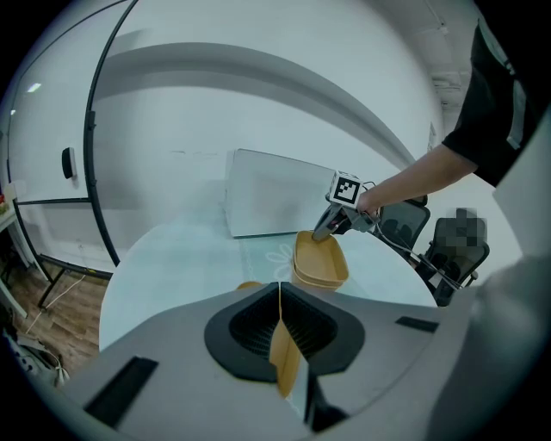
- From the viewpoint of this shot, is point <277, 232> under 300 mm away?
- No.
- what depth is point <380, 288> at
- I'd say 284 mm.
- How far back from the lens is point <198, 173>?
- Depth: 595 mm.
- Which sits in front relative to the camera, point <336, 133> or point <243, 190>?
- Point <243, 190> is the nearer one.
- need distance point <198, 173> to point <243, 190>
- My estimate is 450 mm.
